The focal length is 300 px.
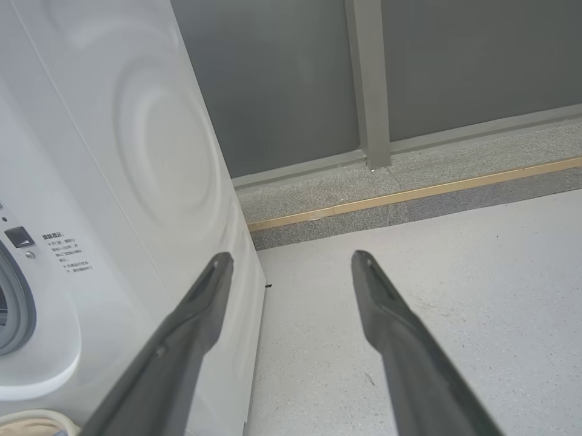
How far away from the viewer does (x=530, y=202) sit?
93.3cm

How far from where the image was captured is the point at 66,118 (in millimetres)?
271

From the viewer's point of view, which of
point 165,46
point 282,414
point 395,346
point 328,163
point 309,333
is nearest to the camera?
point 395,346

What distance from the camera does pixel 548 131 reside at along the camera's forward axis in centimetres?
107.0

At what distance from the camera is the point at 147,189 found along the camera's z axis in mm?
376

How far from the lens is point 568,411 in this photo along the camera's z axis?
1.466ft

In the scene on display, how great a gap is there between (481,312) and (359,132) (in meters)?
0.73

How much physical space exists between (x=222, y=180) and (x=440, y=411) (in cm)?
62.8

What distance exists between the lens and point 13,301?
0.35 m

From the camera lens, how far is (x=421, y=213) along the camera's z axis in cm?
98.6

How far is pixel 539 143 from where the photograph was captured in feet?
3.31

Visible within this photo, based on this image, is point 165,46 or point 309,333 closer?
point 165,46

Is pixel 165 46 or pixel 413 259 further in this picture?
pixel 413 259

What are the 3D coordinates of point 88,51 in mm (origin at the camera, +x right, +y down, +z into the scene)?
(-217, -179, 309)

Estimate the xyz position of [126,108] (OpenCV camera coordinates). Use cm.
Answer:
(-20.1, -13.4, 35.8)

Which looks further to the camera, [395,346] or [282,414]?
[282,414]

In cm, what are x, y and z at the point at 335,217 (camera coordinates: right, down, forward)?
(14.8, -0.2, 100.0)

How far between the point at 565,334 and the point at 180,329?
761mm

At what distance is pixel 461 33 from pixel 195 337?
1.26 m

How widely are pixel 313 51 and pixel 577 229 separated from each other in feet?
3.09

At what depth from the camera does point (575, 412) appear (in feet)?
1.45

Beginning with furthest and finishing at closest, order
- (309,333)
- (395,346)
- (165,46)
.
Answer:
1. (309,333)
2. (165,46)
3. (395,346)

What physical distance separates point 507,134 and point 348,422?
1.16 meters
